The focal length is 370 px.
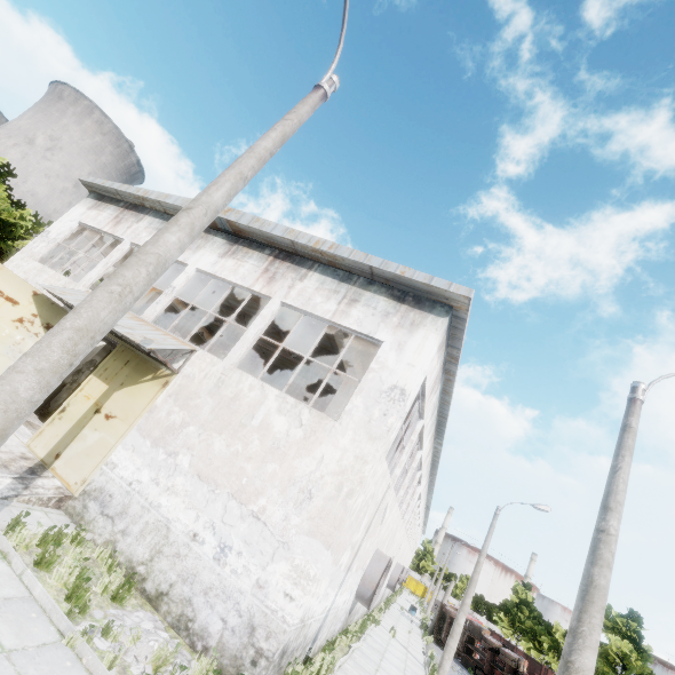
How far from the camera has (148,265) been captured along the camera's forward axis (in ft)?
13.5

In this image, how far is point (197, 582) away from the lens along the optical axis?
804 centimetres

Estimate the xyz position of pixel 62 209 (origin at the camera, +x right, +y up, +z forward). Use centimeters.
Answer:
(-5689, 2641, 7335)

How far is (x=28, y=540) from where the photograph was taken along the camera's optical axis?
6.88m

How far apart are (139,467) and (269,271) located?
7.12 m

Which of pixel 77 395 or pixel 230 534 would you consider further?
pixel 77 395

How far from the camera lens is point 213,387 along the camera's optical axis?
1060 centimetres

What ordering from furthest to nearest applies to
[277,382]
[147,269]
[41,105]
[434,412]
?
[41,105]
[277,382]
[434,412]
[147,269]

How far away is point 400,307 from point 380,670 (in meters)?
13.8

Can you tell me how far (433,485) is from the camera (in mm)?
31415

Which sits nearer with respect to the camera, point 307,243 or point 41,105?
point 307,243

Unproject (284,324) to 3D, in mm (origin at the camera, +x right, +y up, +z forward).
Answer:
(-2880, 728, 19663)

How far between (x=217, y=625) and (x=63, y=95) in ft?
332

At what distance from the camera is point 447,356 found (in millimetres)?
13047

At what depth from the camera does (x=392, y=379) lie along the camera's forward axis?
9.75 meters

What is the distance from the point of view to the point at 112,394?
1110 cm

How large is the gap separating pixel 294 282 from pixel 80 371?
12.9 meters

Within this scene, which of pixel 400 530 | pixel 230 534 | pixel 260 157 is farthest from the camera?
pixel 400 530

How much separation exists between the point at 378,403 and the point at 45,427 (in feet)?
32.9

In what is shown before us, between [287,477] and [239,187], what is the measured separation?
674 centimetres

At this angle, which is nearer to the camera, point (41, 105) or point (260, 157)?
point (260, 157)

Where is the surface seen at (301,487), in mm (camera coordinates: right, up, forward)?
(-854, -3531, 8703)

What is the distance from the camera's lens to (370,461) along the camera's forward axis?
28.7ft
